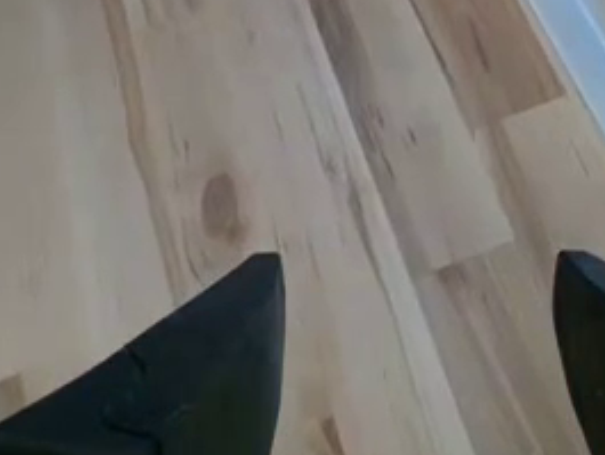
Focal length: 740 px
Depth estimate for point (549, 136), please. Approx. 292 millimetres.
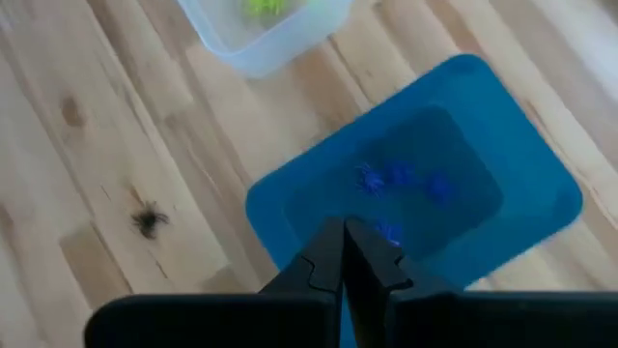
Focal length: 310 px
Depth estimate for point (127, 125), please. Approx. 290 millimetres.
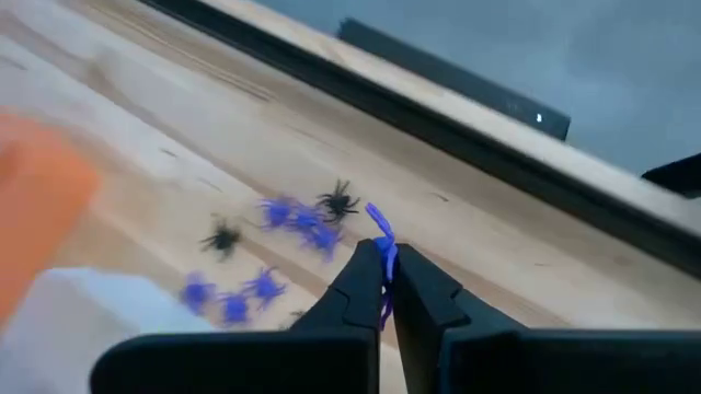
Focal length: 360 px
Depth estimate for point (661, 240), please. Approx. 222 millimetres.
